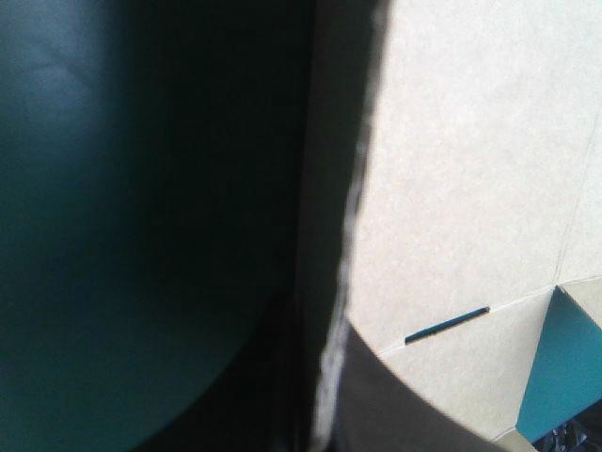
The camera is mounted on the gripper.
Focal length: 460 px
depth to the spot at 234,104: 13.2 cm
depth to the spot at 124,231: 12.7 cm
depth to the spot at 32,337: 12.3 cm
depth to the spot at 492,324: 24.4 cm
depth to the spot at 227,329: 15.4 cm
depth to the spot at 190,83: 12.4 cm
